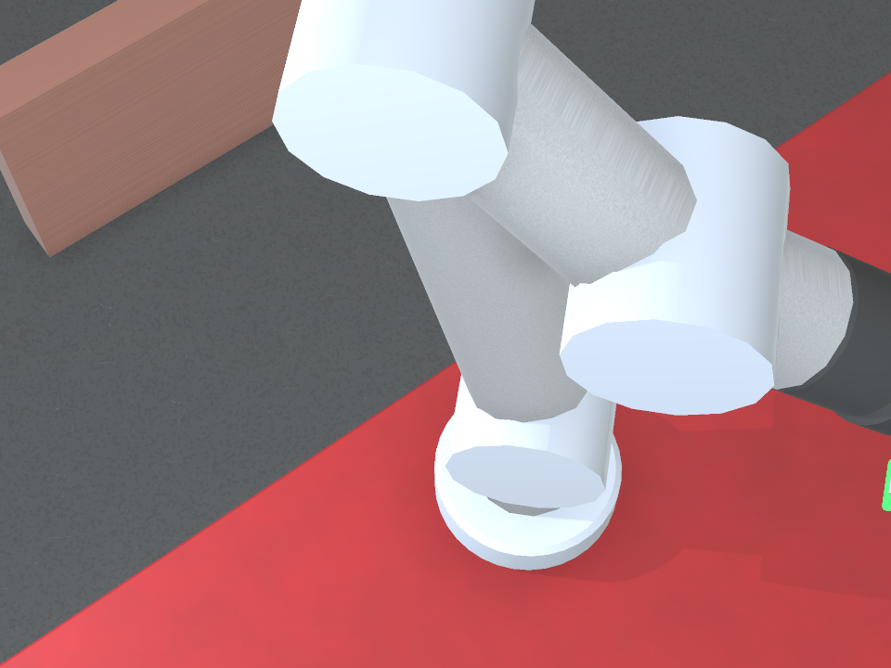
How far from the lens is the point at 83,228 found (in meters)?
2.142

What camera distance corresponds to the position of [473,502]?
966 millimetres

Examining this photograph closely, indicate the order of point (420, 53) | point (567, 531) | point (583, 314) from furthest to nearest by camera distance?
point (567, 531) → point (583, 314) → point (420, 53)

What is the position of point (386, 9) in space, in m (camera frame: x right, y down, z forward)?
(-0.021, -0.114, 0.557)

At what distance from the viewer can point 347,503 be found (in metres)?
1.003

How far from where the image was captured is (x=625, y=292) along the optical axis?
62.6cm

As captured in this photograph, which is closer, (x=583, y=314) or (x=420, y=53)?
(x=420, y=53)

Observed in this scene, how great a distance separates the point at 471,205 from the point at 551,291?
4.22 inches

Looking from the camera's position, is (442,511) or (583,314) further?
(442,511)

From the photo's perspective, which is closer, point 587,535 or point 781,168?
point 781,168

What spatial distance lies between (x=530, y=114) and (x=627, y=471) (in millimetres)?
458

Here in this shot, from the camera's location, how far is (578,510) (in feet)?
3.162

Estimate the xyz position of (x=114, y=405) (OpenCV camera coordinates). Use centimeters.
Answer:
(-42.8, 9.3, 205.2)

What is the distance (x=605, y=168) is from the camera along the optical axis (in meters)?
0.612

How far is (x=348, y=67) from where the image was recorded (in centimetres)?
55.0

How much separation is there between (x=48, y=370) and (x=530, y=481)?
1330 millimetres

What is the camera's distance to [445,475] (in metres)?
0.974

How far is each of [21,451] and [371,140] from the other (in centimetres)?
154.0

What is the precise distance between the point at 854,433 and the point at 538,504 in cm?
24.7

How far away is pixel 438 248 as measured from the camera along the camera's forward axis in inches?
26.96

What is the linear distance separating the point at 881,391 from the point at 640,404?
11.0 cm

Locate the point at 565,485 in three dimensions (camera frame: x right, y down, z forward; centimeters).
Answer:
(6.6, 8.3, 86.8)

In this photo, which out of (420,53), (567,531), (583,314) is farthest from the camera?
(567,531)
